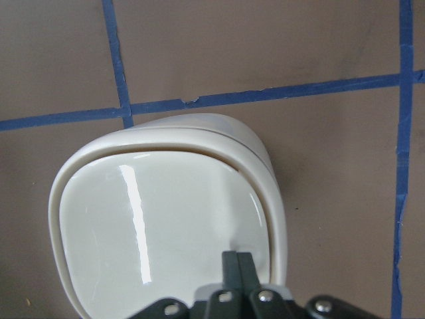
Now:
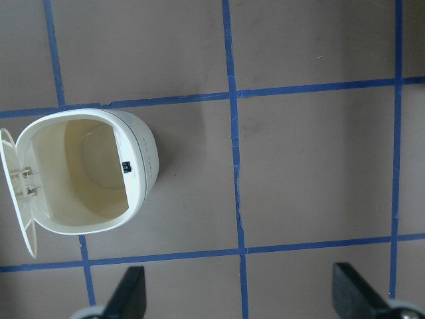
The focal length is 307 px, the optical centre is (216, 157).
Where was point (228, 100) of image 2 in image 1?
[396, 88]
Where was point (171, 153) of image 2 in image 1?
[292, 176]
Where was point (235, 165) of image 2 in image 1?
[399, 196]
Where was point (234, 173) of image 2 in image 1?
[396, 208]
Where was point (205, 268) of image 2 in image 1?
out of view
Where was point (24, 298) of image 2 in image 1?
out of view
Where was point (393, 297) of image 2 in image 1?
out of view
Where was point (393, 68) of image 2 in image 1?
out of view
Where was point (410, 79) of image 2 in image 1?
out of view
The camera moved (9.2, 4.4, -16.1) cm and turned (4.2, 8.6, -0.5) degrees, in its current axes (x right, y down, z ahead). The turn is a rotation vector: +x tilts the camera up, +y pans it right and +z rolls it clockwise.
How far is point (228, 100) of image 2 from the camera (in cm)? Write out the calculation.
In image 1: (396, 88)
Lens distortion: small
Corrected for the turn = (396, 88) rotated by (-4.2, -8.6, 0.5) degrees = (337, 117)
Parallax in x = 337 - 228 = 109 px
Pixels from centre = 337 - 216 = 121 px
Depth = (focal length × move right - pixels from centre × move ahead) / parallax = (307 × 9.2 - 121 × (-16.1)) / 109 = (2824.4 - (-1948.1)) / 109 = 4772.5 / 109 = 43.8 cm
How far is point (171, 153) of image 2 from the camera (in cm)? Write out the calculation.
In image 1: (292, 176)
Lens distortion: small
Corrected for the turn = (292, 176) rotated by (-4.2, -8.6, 0.5) degrees = (245, 198)
Parallax in x = 245 - 171 = 74 px
Pixels from centre = 245 - 216 = 29 px
Depth = (focal length × move right - pixels from centre × move ahead) / parallax = (307 × 9.2 - 29 × (-16.1)) / 74 = (2824.4 - (-466.9)) / 74 = 3291.3 / 74 = 44.5 cm
